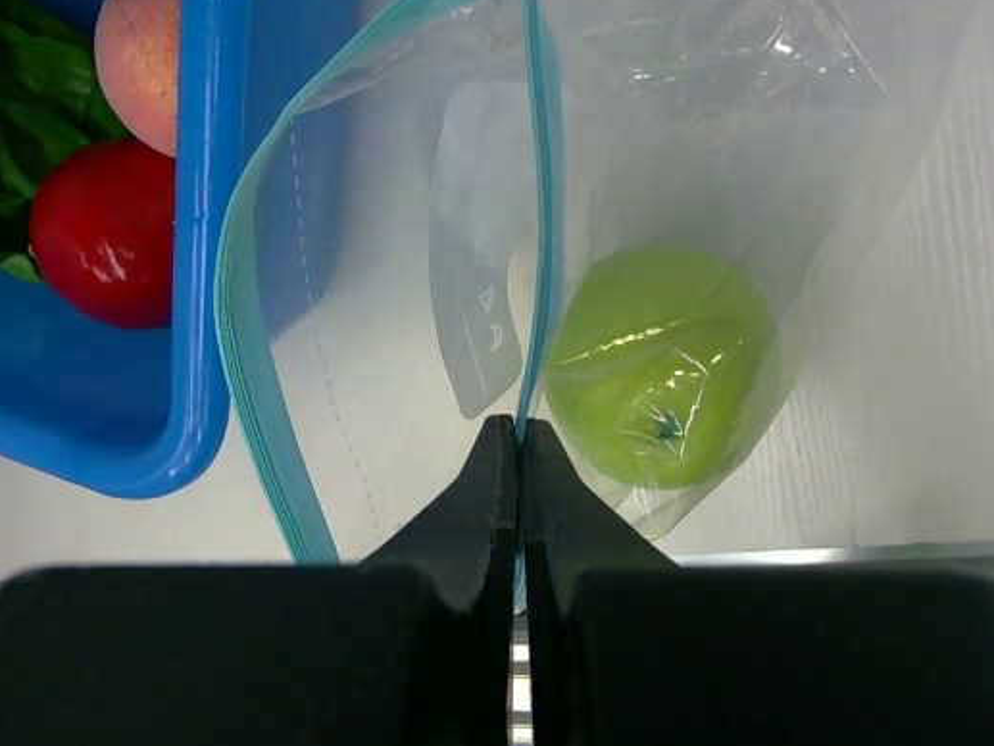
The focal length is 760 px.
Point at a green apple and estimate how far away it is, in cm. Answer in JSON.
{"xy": [660, 372], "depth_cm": 23.5}
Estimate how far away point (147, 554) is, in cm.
41.9
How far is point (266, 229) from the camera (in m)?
0.323
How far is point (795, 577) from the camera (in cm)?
3.4
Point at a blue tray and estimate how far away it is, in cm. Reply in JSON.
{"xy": [112, 410], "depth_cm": 26.0}
